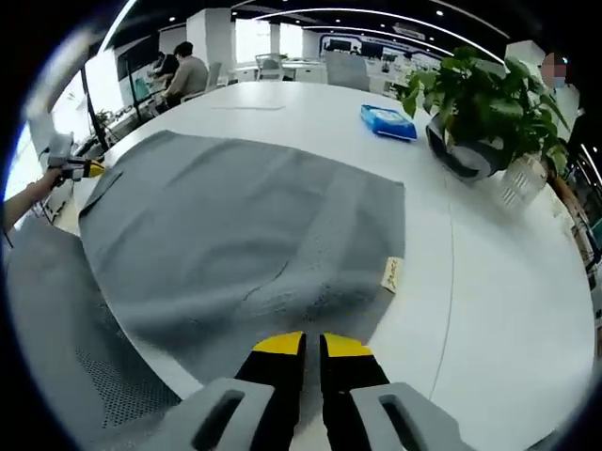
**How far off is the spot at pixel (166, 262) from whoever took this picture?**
0.170 metres

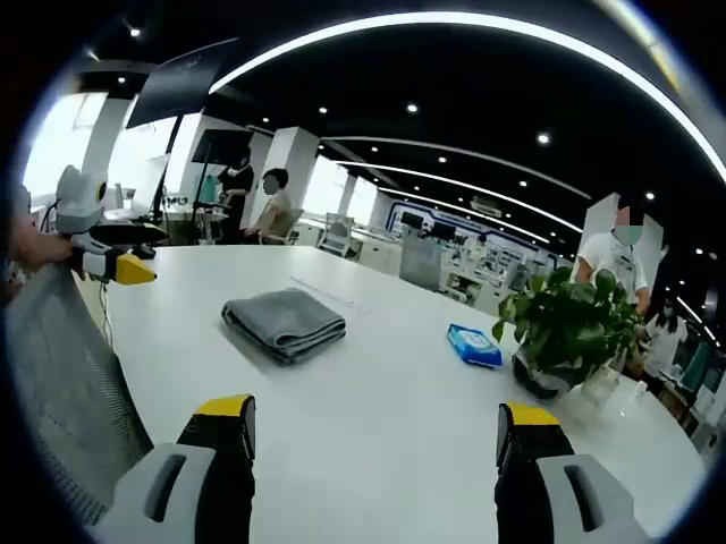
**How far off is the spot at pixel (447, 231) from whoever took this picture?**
5.319 metres

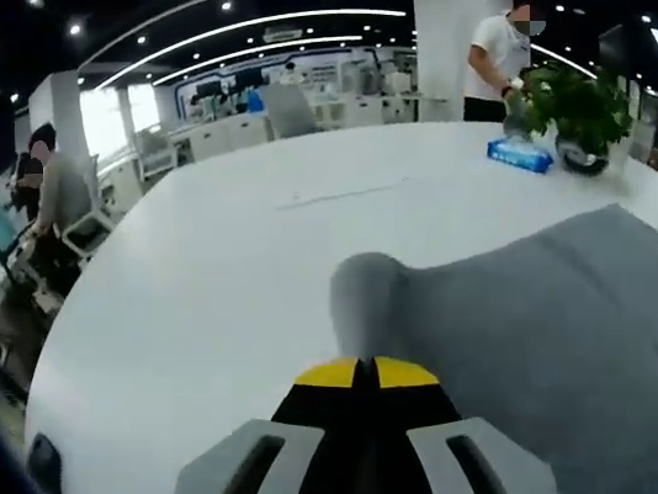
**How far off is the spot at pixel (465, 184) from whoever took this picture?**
0.447 metres

